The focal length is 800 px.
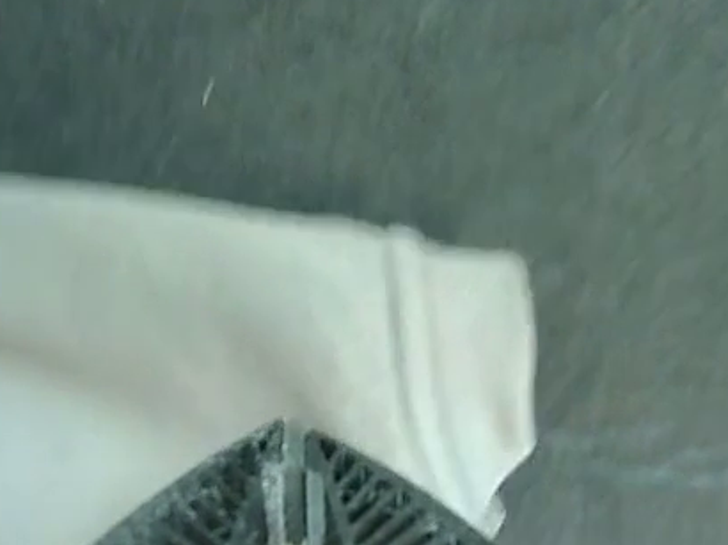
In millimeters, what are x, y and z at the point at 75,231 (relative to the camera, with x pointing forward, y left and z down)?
(146, 52, -7)

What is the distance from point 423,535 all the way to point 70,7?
0.399 ft

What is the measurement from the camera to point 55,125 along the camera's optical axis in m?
0.158

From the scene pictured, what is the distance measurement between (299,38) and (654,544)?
13.1cm

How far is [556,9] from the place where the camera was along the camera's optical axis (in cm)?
16.6

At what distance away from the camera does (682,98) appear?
169 millimetres

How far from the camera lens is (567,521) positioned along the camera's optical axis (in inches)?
6.76

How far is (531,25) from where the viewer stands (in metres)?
0.166

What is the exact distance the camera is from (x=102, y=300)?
144 millimetres

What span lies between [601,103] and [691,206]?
0.096 feet

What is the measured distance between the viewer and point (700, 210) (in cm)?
17.1

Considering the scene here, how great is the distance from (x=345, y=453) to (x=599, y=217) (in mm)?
85

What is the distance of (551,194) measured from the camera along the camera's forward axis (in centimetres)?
16.8

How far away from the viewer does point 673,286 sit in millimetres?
171

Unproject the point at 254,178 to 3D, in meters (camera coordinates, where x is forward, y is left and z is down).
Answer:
(0.162, 0.022, -0.019)

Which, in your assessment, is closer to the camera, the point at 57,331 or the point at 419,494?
the point at 419,494

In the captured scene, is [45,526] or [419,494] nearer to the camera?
[419,494]

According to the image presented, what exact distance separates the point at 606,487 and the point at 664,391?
2.4 cm

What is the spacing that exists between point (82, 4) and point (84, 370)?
7.0 cm

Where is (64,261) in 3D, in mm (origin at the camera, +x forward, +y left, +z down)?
(145, 54, -2)

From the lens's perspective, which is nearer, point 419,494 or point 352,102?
point 419,494
